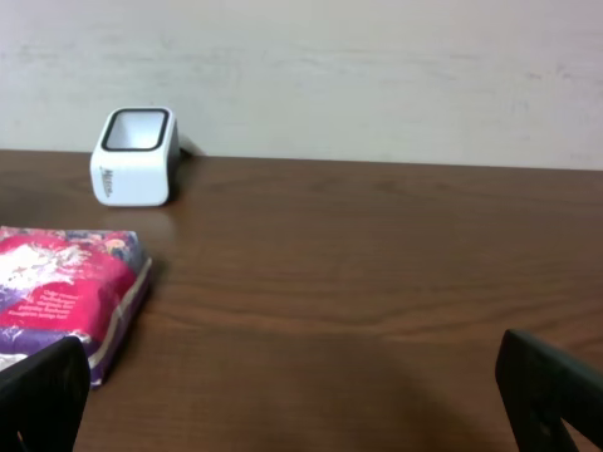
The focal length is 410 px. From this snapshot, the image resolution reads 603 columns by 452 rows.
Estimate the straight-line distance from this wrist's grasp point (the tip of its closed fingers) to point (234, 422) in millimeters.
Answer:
184

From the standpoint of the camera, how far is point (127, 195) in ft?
1.52

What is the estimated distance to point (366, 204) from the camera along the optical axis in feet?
1.62

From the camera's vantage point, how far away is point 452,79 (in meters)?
0.54

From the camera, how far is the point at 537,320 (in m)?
0.33

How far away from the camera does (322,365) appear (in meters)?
0.29

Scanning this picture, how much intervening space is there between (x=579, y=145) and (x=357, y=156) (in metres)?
0.31

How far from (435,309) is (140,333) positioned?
23.8 cm

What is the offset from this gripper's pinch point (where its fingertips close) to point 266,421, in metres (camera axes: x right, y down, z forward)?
(-0.018, 0.087, 0.159)

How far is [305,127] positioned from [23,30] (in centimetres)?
40.2

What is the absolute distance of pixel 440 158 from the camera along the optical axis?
1.967 ft

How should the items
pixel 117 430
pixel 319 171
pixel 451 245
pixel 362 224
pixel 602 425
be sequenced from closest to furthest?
pixel 602 425
pixel 117 430
pixel 451 245
pixel 362 224
pixel 319 171

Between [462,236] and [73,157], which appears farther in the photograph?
[73,157]

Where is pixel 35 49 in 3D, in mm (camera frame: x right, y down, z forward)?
(-364, -242, 538)

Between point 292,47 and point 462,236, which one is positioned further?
point 292,47

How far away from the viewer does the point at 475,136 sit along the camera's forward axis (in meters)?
0.58

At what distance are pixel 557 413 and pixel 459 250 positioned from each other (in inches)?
13.94

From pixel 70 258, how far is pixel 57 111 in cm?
39.9

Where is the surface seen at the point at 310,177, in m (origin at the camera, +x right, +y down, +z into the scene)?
(0.012, -0.065, 0.551)

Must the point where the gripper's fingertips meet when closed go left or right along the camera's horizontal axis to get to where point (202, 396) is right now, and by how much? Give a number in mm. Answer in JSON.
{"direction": "left", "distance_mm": 61}

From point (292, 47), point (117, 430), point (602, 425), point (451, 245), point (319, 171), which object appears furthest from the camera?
point (319, 171)

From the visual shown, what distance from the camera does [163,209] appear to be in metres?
0.47

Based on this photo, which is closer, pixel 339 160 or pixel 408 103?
pixel 408 103

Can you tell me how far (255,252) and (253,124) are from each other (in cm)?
24.8

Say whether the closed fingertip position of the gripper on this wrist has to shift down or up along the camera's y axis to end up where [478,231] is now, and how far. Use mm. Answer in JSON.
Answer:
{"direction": "up", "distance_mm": 28}

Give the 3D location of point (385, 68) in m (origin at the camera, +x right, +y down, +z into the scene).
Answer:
(0.109, -0.206, 0.536)

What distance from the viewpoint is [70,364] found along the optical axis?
8.4 centimetres
